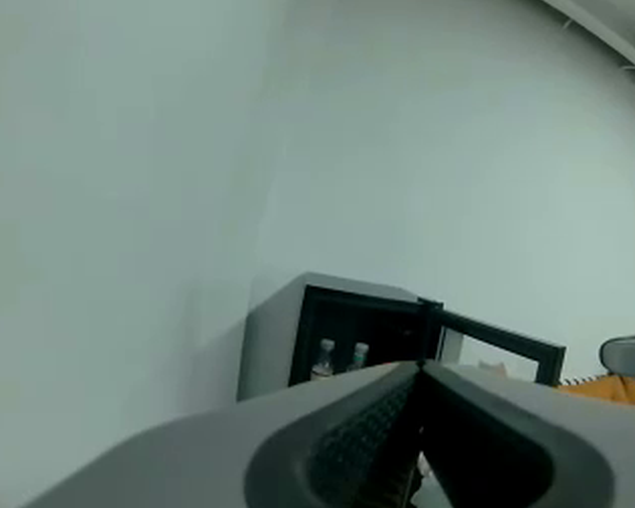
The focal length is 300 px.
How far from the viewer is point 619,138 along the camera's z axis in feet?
3.783

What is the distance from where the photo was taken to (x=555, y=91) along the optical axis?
44.54 inches

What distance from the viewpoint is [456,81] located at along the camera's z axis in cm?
112.9

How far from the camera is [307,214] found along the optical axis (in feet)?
3.814

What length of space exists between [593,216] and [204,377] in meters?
1.971

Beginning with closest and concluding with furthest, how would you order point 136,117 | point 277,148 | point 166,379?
point 136,117
point 166,379
point 277,148

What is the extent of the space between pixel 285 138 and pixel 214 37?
1.644 ft

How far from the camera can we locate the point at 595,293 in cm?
121.1

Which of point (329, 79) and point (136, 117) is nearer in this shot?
point (136, 117)

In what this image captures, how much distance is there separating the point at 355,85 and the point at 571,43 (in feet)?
4.634

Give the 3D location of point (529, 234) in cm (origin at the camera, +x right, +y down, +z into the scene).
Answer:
(96.9, -7.1, 118.1)

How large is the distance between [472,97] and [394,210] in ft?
2.162

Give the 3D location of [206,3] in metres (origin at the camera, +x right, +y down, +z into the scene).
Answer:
(-0.257, -0.484, 0.511)

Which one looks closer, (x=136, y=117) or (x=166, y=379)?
(x=136, y=117)

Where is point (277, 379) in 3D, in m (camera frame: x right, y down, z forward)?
(-0.170, 0.489, 1.204)

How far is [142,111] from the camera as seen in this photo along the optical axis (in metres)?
0.482

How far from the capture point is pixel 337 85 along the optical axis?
1.129 m

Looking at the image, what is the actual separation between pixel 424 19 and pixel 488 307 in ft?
4.557

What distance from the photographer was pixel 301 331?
0.826 meters

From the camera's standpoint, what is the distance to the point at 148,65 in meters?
0.444

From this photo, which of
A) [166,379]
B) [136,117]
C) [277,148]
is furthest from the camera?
[277,148]

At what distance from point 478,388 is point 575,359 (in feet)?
5.977

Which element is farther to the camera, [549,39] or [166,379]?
[549,39]
